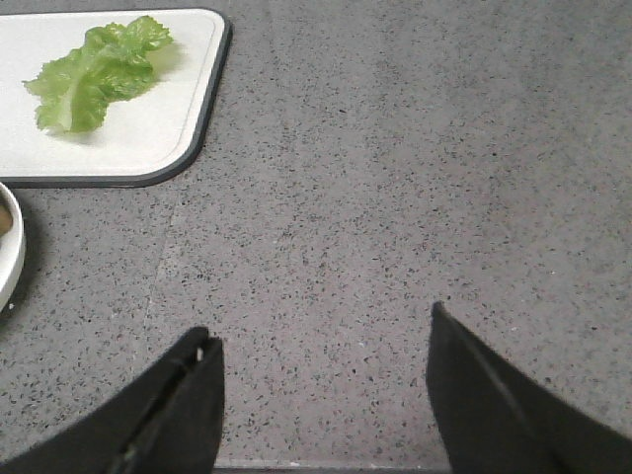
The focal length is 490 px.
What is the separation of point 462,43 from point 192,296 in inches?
13.29

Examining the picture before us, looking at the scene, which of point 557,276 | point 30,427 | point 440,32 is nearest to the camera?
point 30,427

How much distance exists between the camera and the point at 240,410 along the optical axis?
0.263m

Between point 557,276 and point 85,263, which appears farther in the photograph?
point 85,263

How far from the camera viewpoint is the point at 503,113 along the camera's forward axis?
394 millimetres

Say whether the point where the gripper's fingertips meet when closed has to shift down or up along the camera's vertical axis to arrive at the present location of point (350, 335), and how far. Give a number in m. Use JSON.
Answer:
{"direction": "down", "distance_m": 0.032}

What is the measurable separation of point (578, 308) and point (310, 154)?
209 mm

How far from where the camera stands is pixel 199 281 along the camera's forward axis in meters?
0.314

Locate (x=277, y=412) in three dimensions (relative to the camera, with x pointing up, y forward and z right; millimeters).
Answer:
(-100, 261, -19)

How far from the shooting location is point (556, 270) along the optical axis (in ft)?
0.992

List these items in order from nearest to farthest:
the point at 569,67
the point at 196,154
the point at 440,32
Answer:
the point at 196,154 < the point at 569,67 < the point at 440,32

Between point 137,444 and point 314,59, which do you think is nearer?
point 137,444

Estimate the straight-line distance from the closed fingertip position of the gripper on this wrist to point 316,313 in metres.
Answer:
0.179

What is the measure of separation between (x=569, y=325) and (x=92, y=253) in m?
0.303

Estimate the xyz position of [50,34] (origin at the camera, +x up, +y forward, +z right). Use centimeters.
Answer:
(19.5, 50.0, -26.7)

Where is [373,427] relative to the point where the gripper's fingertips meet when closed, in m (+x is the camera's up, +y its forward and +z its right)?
(-0.072, 0.137, 0.028)

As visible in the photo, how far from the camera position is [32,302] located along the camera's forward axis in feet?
1.022

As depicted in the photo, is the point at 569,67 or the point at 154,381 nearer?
the point at 154,381

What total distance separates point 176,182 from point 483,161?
0.231 m

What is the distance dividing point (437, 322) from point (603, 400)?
20.0 cm

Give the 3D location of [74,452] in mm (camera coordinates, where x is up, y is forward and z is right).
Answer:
(-31, 67, -32)

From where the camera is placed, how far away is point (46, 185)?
37.1cm

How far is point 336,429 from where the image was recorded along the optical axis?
25.4cm

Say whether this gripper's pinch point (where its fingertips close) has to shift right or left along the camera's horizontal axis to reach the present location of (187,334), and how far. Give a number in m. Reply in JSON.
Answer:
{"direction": "left", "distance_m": 0.031}

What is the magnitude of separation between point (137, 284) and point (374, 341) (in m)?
0.155

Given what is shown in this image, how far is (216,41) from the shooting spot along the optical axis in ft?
1.540

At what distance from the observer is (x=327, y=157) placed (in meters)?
0.375
